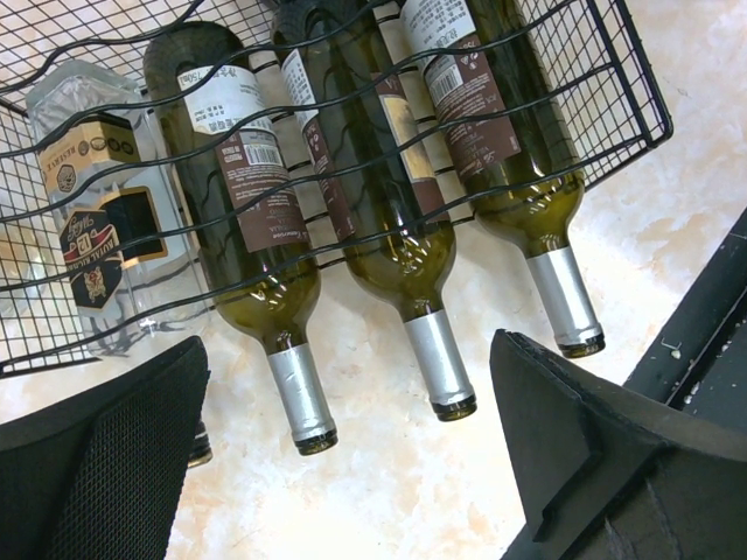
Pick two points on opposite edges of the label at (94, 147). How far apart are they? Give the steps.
Physical size ≈ 6.4 cm
Endpoints: (43, 170), (132, 131)
Size in pixels = √((132 - 43)² + (170 - 131)²) = 97 px
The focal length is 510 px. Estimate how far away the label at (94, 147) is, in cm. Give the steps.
Depth = focal length · physical size / size in pixels = 510 · 6.4 / 97 = 33.6 cm
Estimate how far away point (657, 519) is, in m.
0.071
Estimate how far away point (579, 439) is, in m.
0.093
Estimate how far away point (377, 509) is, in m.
0.377
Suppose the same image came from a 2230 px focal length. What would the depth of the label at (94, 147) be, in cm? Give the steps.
Depth = focal length · physical size / size in pixels = 2230 · 6.4 / 97 = 147.1 cm
